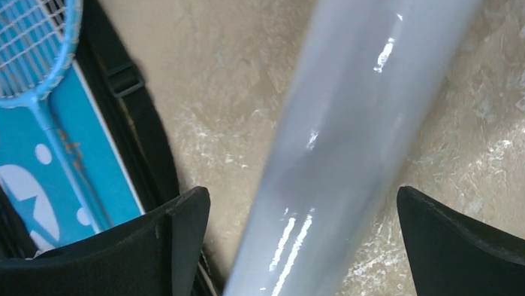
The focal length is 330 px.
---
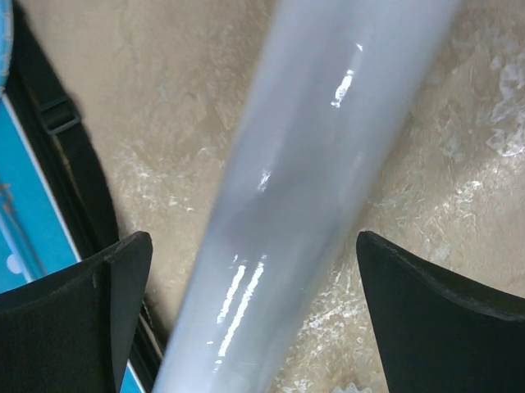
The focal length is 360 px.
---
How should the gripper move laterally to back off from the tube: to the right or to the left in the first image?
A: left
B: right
A
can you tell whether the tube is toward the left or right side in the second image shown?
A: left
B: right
B
